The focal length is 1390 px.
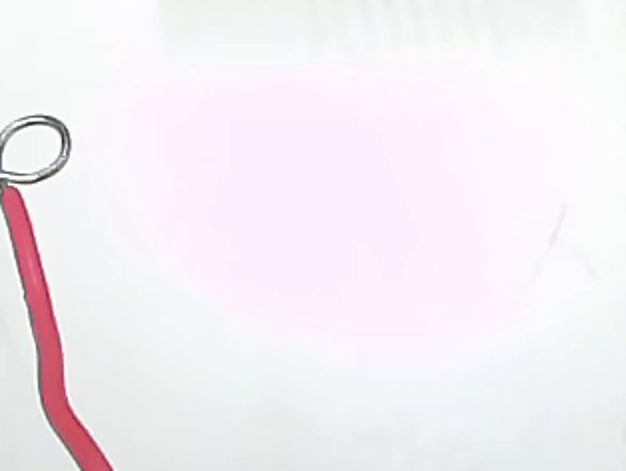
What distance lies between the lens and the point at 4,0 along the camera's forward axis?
11.37 inches

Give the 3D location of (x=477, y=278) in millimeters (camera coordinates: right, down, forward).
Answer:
(32, 8, 265)

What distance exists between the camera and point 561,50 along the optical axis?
293 millimetres

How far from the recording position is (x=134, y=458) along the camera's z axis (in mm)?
241

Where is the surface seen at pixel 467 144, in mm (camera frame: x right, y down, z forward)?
(31, -18, 279)

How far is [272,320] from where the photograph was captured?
0.256 m

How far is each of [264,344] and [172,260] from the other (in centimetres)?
2.4

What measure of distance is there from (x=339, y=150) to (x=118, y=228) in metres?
0.047

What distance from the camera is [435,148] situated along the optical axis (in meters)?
0.278

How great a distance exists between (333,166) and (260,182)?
0.015 meters

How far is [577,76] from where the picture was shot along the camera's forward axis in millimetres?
290

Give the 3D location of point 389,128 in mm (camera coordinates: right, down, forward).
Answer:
(16, -22, 279)

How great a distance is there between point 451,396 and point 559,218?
46 millimetres

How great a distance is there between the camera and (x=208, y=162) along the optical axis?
0.271 m

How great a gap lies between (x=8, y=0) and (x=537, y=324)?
131 mm

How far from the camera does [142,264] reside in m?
0.259

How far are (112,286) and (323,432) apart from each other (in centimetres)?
4.8

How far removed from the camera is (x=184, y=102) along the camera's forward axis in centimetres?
27.7
